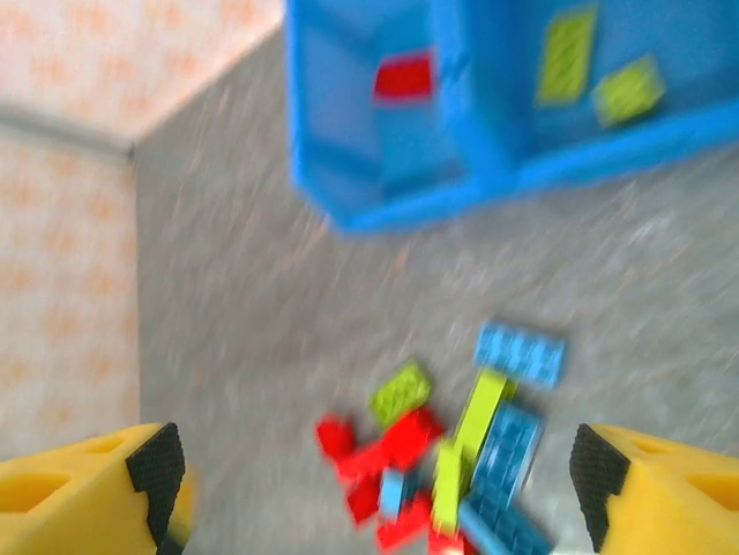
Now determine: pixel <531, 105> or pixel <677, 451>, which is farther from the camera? Pixel <531, 105>.
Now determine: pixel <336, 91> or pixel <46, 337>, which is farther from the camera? Pixel <46, 337>.
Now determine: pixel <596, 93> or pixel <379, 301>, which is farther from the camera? Pixel <379, 301>.
